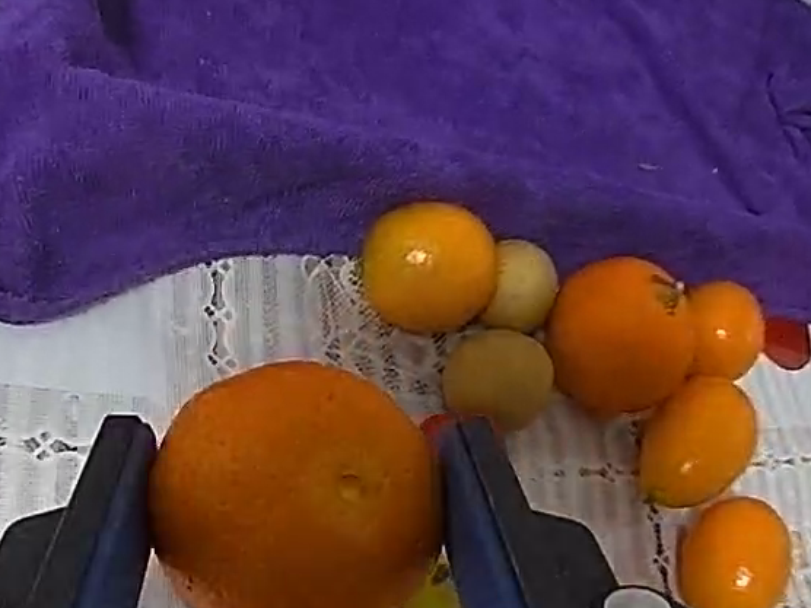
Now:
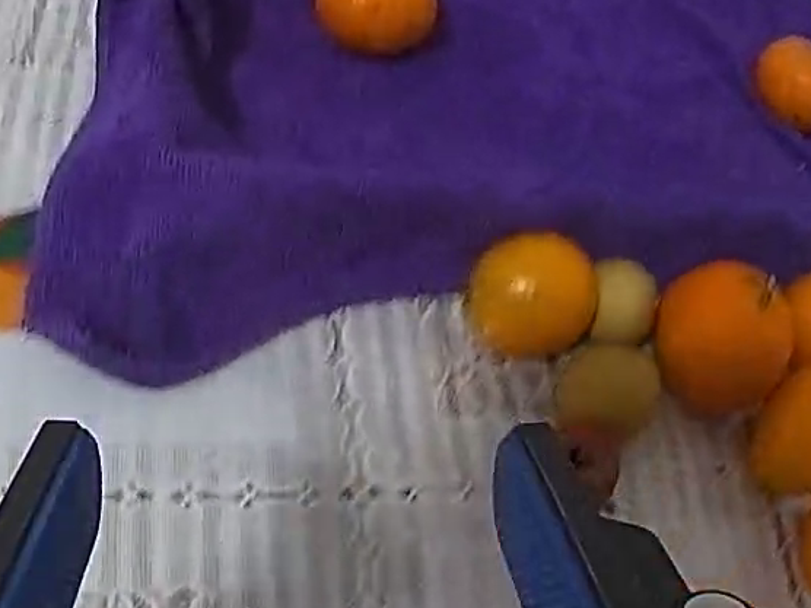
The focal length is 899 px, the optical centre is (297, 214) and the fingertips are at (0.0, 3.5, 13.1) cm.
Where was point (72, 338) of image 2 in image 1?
out of view
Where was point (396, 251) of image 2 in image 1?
[290, 204]
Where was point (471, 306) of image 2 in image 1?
[362, 272]
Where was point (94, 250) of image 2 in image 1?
out of view
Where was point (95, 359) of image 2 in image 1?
out of view
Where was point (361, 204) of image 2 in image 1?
[261, 150]
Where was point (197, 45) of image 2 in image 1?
out of view
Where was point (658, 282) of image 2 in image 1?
[560, 270]
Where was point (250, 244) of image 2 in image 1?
[136, 178]
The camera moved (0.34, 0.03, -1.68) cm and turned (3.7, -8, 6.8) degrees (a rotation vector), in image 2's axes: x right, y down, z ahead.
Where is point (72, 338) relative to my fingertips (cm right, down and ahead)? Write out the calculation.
Match in image 1: out of view, so can't triangulate
Estimated depth ≈ 20.4 cm
Right of the camera ≈ -5.3 cm
Down from the camera ≈ 2.9 cm
Offset = (right, down, depth) − fingertips = (-5.3, 2.9, 20.4) − (0.0, 3.5, 13.1) = (-5.3, -0.6, 7.3) cm
Between the fingers? no
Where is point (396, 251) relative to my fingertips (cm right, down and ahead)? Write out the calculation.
Match in image 1: (290, 204)
Lens distortion: small
Without the rotation = (290, 204) rotated by (-3.7, 8, -6.8) degrees = (418, 256)
Disparity in x = 418 − 396 = 22 px
Pixels from centre = 418 − 297 = 121 px
Depth = (focal length × move right − pixels from centre × move ahead) / disparity = (899 × 0.34 − 121 × (-1.68)) / 22 = (305.66 − (-203.28)) / 22 = 508.94 / 22 = 23.1 cm
Right of the camera = (x − centre x) × depth / focal length = (396 − 297) × 23.1 / 899 = 2.5 cm
Down from the camera = (y − centre y) × depth / focal length = (251 − 214) × 23.1 / 899 = 1.0 cm
Offset = (right, down, depth) − fingertips = (2.5, 1.0, 23.1) − (0.0, 3.5, 13.1) = (2.5, -2.5, 10.0) cm
Between the fingers? no
